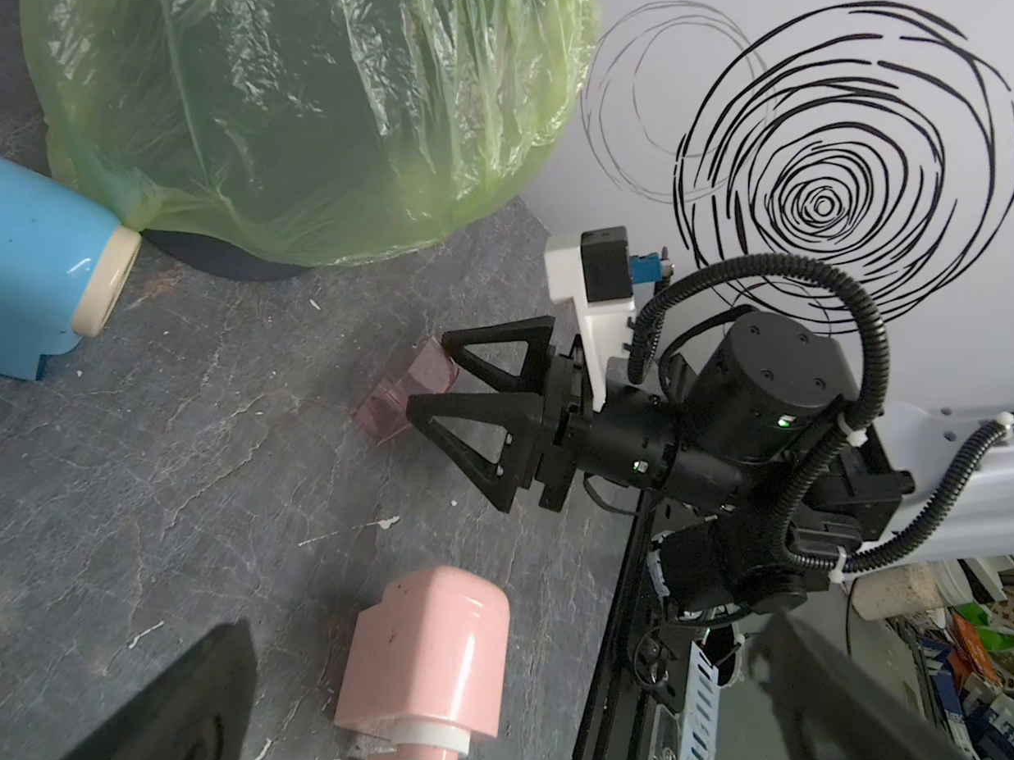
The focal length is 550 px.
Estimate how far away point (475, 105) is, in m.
0.22
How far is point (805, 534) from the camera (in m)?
0.31
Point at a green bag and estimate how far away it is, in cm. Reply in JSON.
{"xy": [306, 74], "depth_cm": 19.5}
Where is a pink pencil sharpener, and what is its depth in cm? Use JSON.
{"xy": [426, 665], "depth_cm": 24.5}
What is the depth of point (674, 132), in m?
0.62
